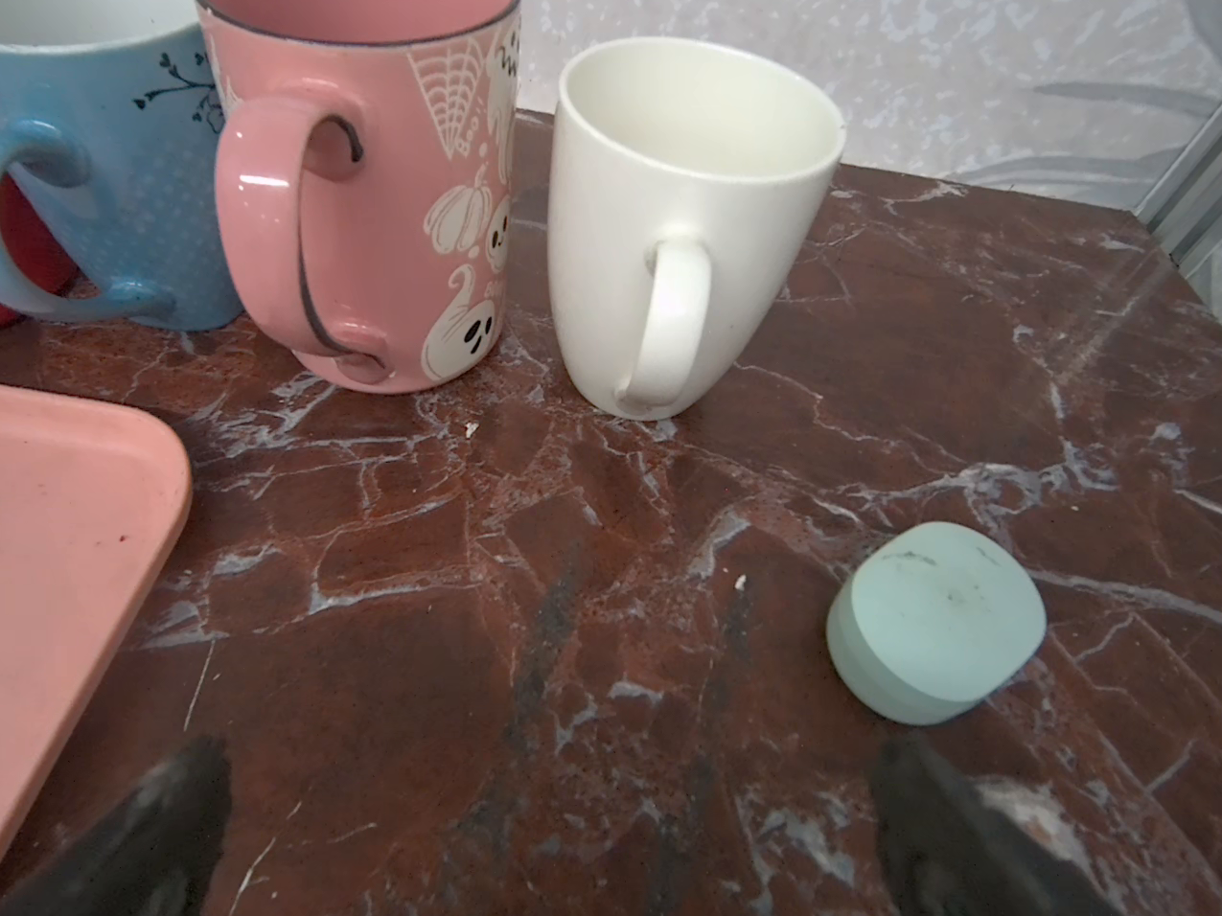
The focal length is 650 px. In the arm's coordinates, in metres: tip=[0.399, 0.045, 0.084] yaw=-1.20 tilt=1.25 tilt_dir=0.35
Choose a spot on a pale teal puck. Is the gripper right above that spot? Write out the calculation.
Pale teal puck: at (937, 619)
Spot straight below the gripper: (508, 882)
Gap right in the image ≈ 0.110 m
Gap up in the image ≈ 0.051 m
Image right, in the arm's axes = (cos(yaw), sin(yaw)) = (cos(-1.20), sin(-1.20)) = (0.362, -0.932)
Image up, in the arm's axes = (-sin(yaw), cos(yaw)) = (0.932, 0.362)
Move = gap right × image right + gap up × image up = 0.110 × (0.362, -0.932) + 0.051 × (0.932, 0.362) = (0.087, -0.084) m
New position = tip + move = (0.399, 0.045) + (0.087, -0.084) = (0.486, -0.039) m
Length of the move = √(0.087² + (-0.084)²) = 0.121 m
Lined up (within 0.02 m)? 0.121 ≥ 0.02, so no
